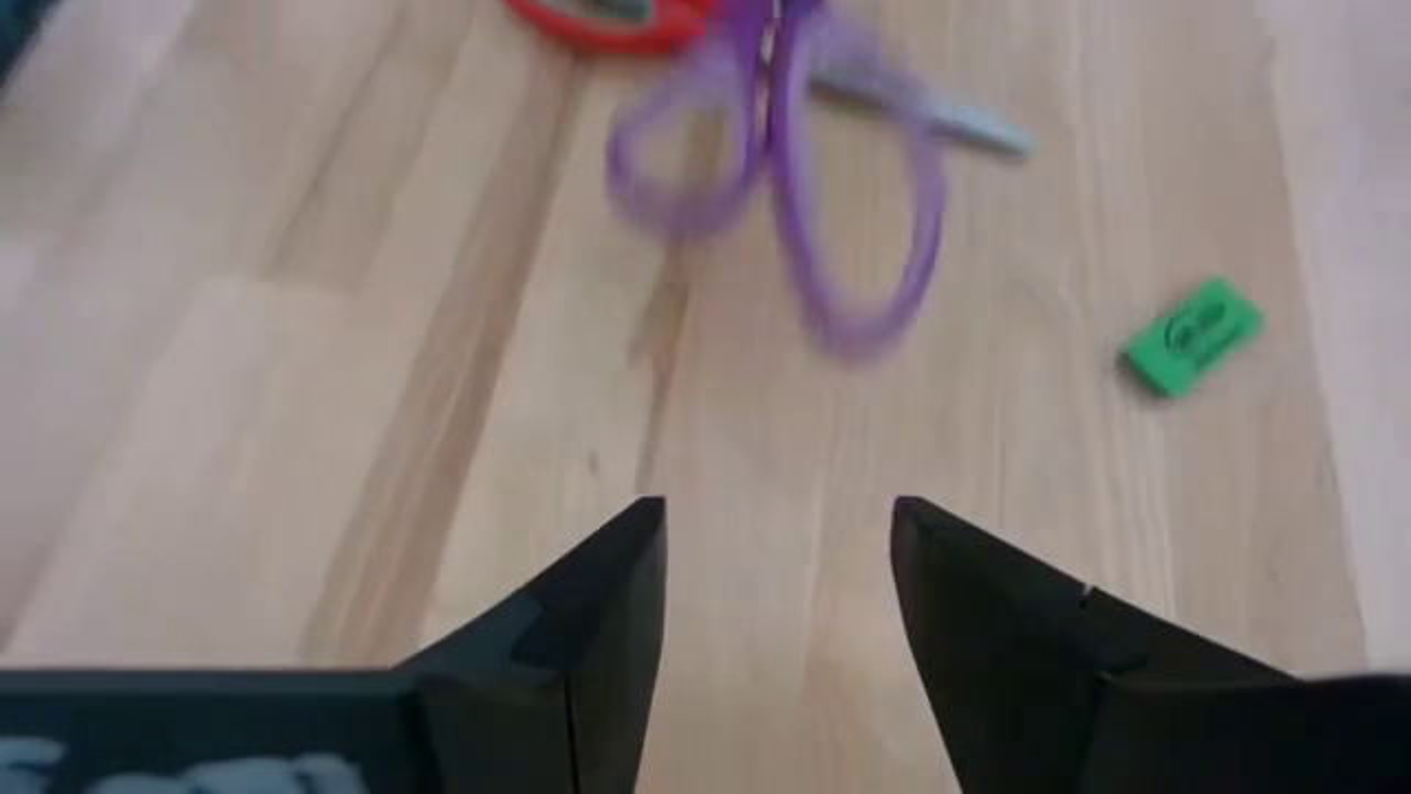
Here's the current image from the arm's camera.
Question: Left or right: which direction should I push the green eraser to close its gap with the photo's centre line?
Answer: Left.

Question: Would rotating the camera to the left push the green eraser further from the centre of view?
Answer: Yes.

